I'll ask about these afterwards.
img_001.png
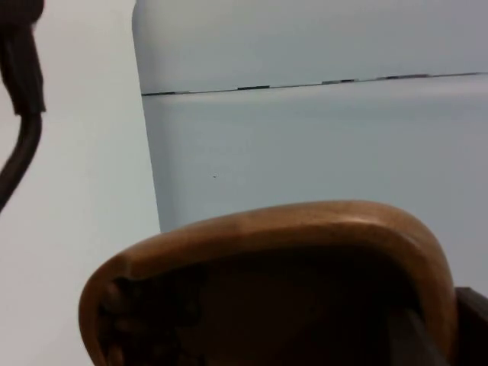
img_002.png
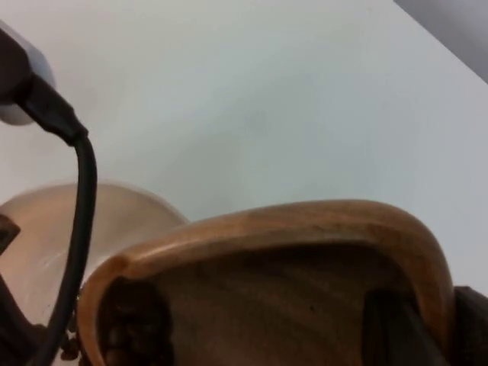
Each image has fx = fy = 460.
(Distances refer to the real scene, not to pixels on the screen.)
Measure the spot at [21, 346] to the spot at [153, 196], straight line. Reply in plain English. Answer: The distance is about 24.8 centimeters.
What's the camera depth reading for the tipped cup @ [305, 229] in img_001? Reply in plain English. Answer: The depth is 10.6 centimeters.
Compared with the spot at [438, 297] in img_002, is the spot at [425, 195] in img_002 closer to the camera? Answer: No.
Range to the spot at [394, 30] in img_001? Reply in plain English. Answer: About 48.7 centimeters.
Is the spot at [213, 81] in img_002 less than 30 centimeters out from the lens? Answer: No.
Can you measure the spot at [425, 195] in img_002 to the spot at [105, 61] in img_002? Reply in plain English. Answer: My estimate is 34.5 centimeters.
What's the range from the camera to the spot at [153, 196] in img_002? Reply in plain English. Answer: Looks like 42.3 centimeters.
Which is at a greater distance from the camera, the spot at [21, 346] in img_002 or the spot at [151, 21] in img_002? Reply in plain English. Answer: The spot at [151, 21] in img_002, it's more distant.
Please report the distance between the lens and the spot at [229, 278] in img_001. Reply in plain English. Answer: 12.3 centimeters, roughly.
